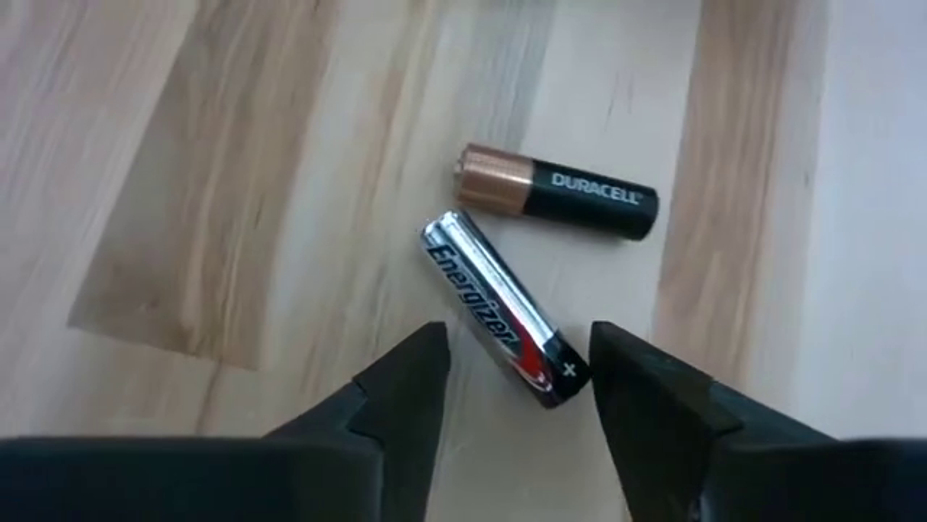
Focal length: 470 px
Query: Cropping away the upper part of the picture bit by bit, which of the silver battery at (504, 308) or the copper-and-black battery at (559, 192) is the last to remain?
Result: The silver battery.
Query: With image rows numbered from the top starting at zero, is the row number of the copper-and-black battery at (559, 192) larger than that of the silver battery at (504, 308)?
Result: No.
